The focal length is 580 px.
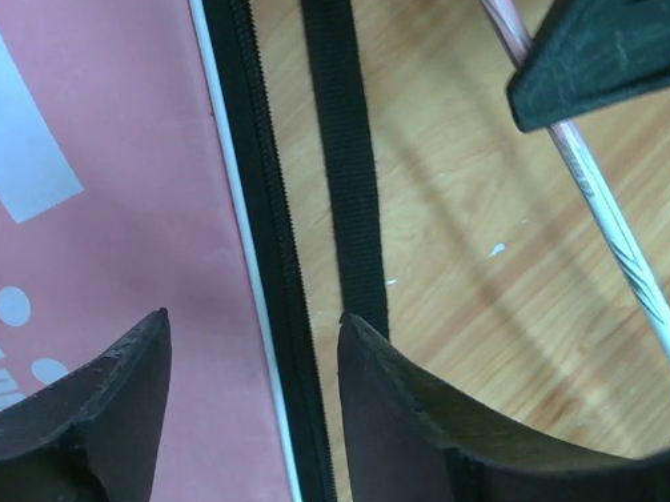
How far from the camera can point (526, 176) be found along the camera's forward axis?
24.3 centimetres

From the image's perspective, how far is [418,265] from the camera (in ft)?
0.772

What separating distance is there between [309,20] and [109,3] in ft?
0.229

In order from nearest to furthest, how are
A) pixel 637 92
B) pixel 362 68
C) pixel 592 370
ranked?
pixel 637 92 < pixel 362 68 < pixel 592 370

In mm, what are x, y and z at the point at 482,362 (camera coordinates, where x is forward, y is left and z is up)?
(251, -61, -47)

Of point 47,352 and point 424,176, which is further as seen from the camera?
point 424,176

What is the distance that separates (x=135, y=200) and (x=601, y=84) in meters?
0.139

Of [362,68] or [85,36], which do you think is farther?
[362,68]

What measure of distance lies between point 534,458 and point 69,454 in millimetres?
54

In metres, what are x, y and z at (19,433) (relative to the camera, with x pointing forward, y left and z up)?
(0.069, 0.041, -0.024)

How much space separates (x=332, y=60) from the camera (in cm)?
21.2

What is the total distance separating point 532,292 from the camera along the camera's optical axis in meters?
0.252

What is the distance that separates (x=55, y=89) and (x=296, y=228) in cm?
9.6

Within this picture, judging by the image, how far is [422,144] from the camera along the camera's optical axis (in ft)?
0.746

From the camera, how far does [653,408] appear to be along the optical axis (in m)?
0.280

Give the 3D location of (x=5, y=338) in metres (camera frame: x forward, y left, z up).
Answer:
(0.183, 0.112, -0.030)

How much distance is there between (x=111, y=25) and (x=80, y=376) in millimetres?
125

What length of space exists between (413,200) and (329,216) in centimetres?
3.4

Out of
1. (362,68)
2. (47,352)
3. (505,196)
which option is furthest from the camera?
(505,196)

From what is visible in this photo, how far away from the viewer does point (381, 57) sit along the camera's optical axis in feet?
0.713

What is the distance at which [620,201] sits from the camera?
0.843 ft

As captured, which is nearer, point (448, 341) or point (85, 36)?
point (85, 36)

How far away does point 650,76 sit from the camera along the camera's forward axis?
152 millimetres
